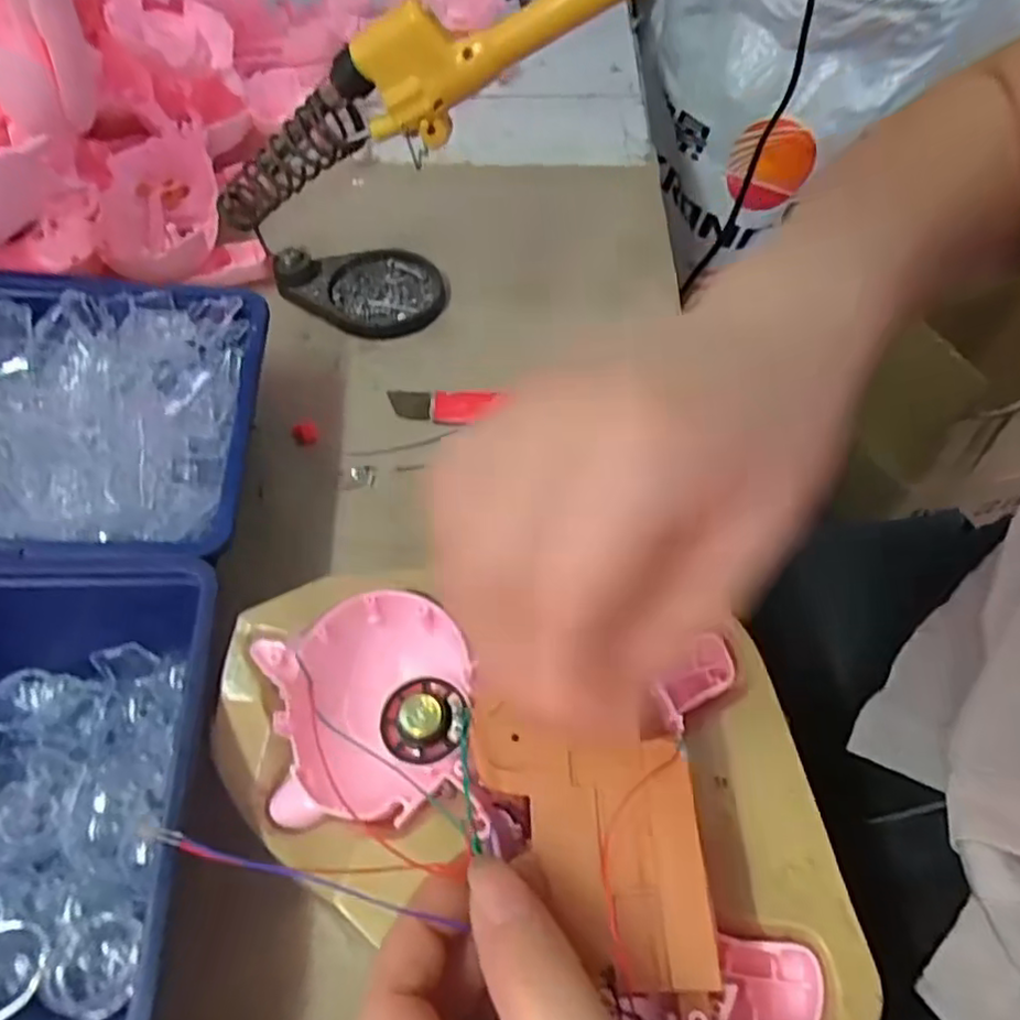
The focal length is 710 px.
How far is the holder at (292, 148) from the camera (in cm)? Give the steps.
Edge pixels: (354, 103), (227, 231)
Real size ≈ 8.9 cm
Size in the image = √((354 - 227)² + (231 - 103)²) = 180 px
Depth = focal length × real size / size in the image = 710 × 8.9 / 180 = 35.1 cm
